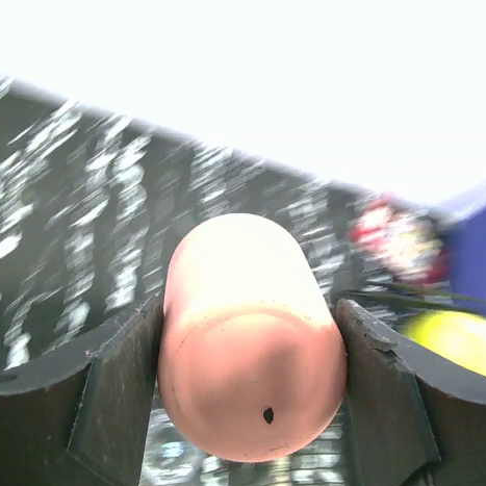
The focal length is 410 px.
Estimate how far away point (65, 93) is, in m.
0.620
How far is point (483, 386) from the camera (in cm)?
7.1
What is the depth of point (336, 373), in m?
0.127
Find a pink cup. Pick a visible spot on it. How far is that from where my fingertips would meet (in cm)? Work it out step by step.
Where the fingertips would meet: pixel (254, 306), depth ~ 14.9 cm
Pink cup: pixel (250, 332), depth ~ 12.1 cm
Ahead = object depth - fingertip depth = 12.1 - 14.9 = -2.8 cm
Right of the fingertips ~ -0.1 cm
Down from the fingertips ~ 0.4 cm
Straight-line distance = sqrt(ahead**2 + right**2 + down**2) = sqrt((-2.8)**2 + (-0.1)**2 + 0.4**2) = 2.8 cm
